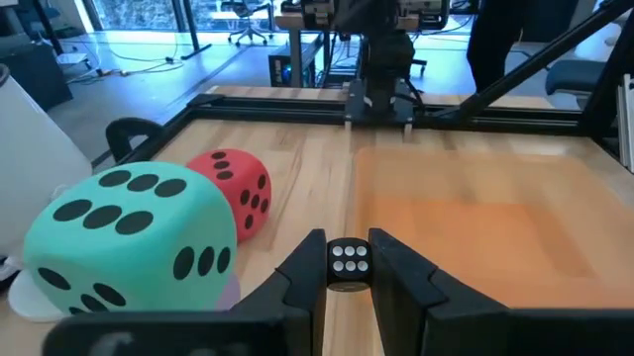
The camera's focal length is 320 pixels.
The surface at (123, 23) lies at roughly 456 centimetres from the camera.
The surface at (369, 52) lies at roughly 52 centimetres from the camera.
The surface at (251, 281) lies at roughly 32 centimetres from the camera.
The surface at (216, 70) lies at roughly 363 centimetres from the camera.
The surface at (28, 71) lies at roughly 278 centimetres from the camera.
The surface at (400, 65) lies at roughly 54 centimetres from the camera.
